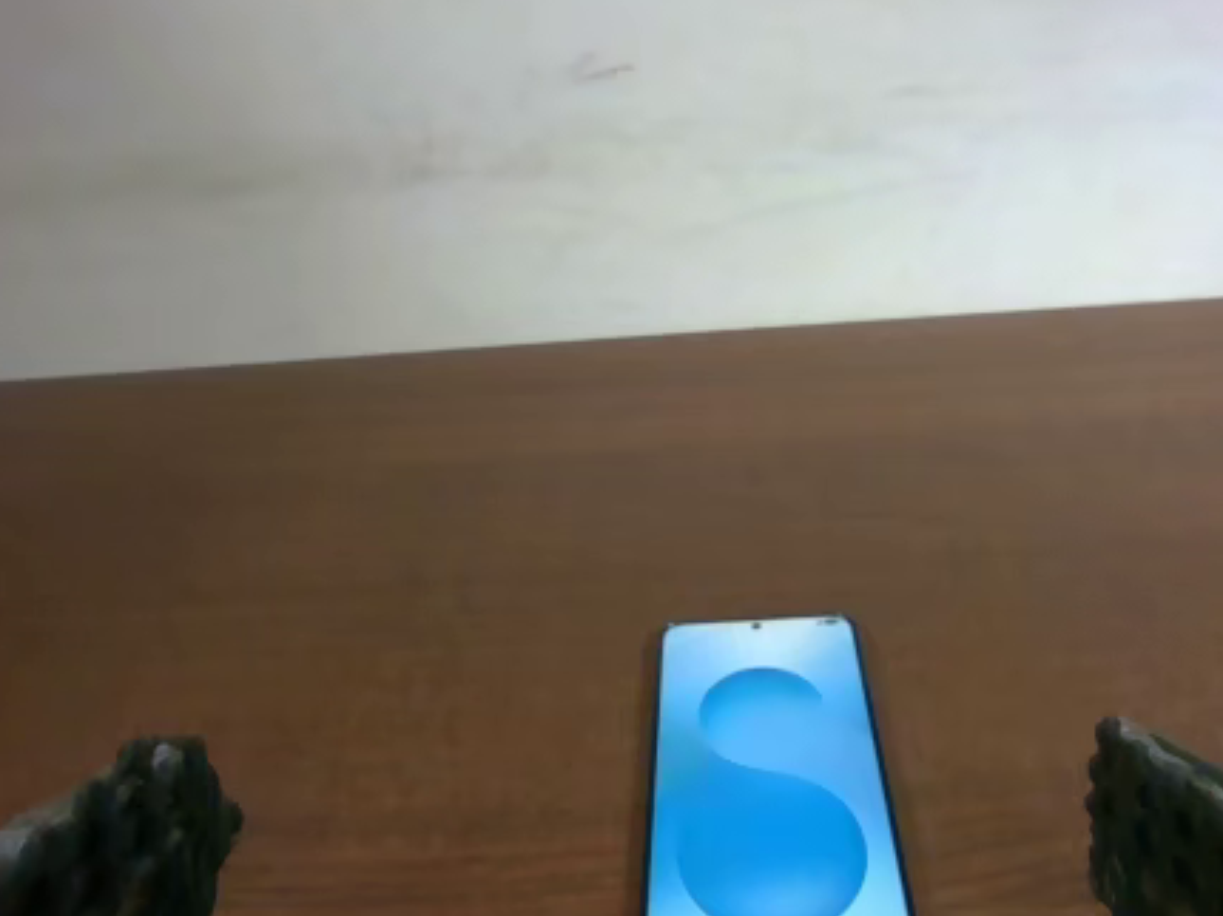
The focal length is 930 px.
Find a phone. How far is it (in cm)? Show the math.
Pixel: (772, 871)
Edges: (652, 790), (885, 790)
Size in the image = 885 - 652 = 233 px
Actual size ≈ 7.3 cm
Distance from the camera = focal length · actual size / size in the image = 930 · 7.3 / 233 = 29.1 cm
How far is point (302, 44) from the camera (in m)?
0.534
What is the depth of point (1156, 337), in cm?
56.4
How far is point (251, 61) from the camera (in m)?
0.539
